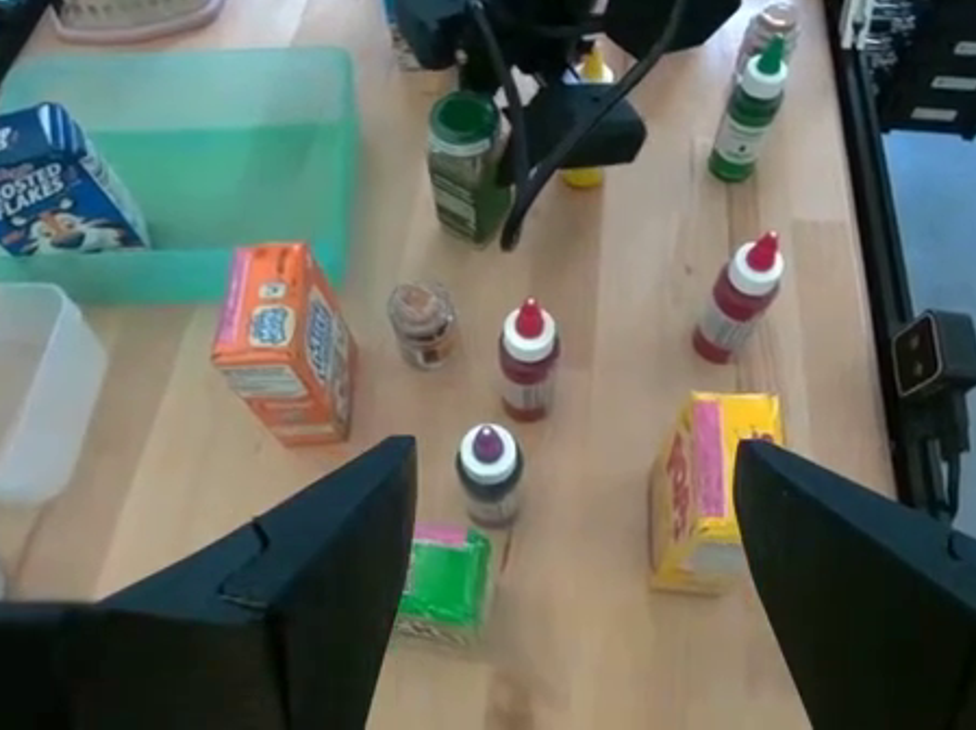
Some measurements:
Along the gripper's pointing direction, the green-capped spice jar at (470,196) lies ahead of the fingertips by 38.0 centimeters.
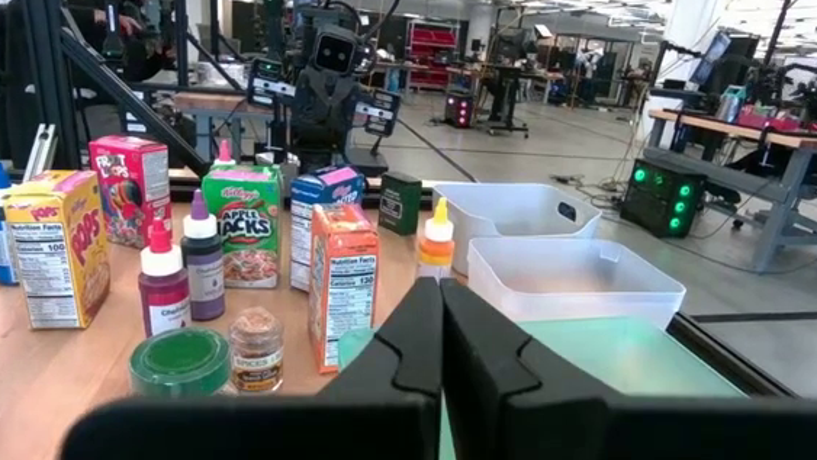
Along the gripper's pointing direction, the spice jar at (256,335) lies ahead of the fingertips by 18.7 centimeters.
